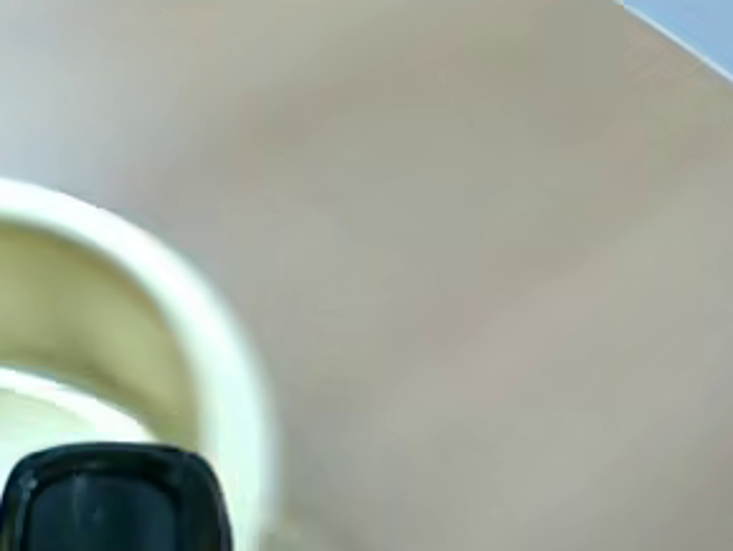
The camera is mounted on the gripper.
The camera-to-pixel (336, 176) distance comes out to 14.0 inches.
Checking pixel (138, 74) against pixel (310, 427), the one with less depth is pixel (310, 427).
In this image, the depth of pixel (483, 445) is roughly 11.8 inches.
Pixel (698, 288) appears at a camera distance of 13.3 inches.
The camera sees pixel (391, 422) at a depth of 11.8 inches.
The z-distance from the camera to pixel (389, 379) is 12.2 inches.
